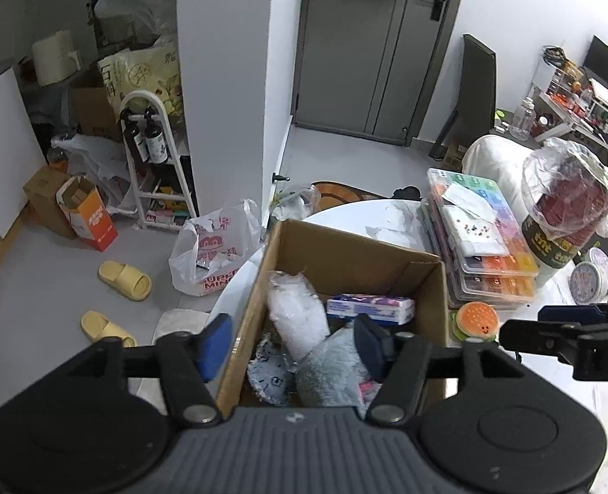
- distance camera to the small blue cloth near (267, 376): 25.1 centimetres
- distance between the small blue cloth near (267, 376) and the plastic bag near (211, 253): 80.6 centimetres
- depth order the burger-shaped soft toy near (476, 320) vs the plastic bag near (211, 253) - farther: The plastic bag
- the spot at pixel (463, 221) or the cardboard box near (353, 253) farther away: The spot at pixel (463, 221)
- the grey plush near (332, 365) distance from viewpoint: 23.0 centimetres
